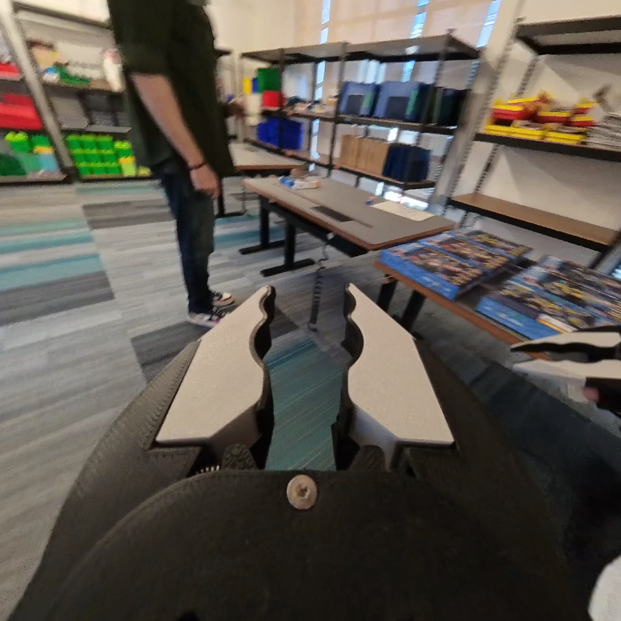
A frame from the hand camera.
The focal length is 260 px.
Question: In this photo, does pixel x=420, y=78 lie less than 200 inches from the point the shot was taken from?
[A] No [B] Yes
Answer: B

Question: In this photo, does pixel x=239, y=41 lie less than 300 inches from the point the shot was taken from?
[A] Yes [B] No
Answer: A

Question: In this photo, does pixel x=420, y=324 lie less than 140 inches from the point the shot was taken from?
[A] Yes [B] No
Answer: A

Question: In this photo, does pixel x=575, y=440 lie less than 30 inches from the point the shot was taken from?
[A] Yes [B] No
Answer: B

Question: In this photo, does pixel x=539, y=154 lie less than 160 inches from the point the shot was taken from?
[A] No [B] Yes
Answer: B

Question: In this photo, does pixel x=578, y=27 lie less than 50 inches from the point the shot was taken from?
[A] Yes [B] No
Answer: B

